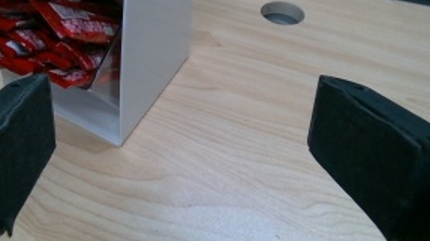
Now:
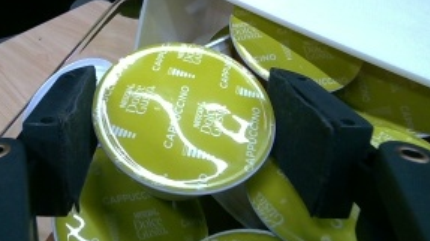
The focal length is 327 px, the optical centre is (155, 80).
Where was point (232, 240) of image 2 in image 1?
out of view
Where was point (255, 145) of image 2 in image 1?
out of view
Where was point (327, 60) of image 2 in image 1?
out of view
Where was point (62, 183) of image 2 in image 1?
on the gripper
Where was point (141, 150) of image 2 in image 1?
out of view
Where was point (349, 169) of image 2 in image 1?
on the gripper
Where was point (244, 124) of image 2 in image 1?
out of view
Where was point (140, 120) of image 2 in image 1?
out of view
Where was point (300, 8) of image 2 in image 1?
out of view
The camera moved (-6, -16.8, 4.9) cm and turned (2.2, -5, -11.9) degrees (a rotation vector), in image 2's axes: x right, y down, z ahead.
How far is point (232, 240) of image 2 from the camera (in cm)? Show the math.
Match in image 1: out of view, so can't triangulate
Depth ≈ 8.2 cm
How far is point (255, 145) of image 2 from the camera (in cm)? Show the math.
Match in image 1: out of view, so can't triangulate
Depth ≈ 8.1 cm
